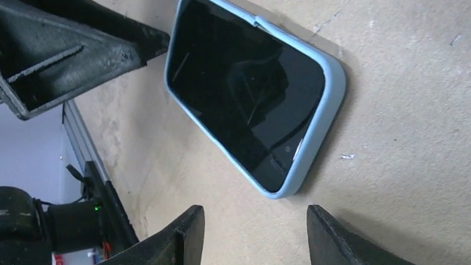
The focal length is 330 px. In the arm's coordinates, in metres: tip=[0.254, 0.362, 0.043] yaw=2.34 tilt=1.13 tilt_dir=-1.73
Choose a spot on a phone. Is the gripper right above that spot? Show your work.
Phone: pixel (256, 85)
Where the gripper would land: (303, 203)
Offset right in the picture ≈ -0.023 m
Offset up in the picture ≈ 0.063 m
Picture right, in the arm's axes = (cos(yaw), sin(yaw)) = (cos(2.34), sin(2.34)) = (-0.696, 0.718)
Picture up, in the arm's axes = (-sin(yaw), cos(yaw)) = (-0.718, -0.696)
Move = offset right * picture right + offset up * picture up = -0.023 * (-0.696, 0.718) + 0.063 * (-0.718, -0.696) = (-0.029, -0.060) m
Goal = tip + move = (0.254, 0.362) + (-0.029, -0.060) = (0.225, 0.302) m
Distance to move = sqrt((-0.029)^2 + (-0.060)^2) = 0.067 m
Lined up (within 0.02 m)? 0.067 >= 0.02, so no
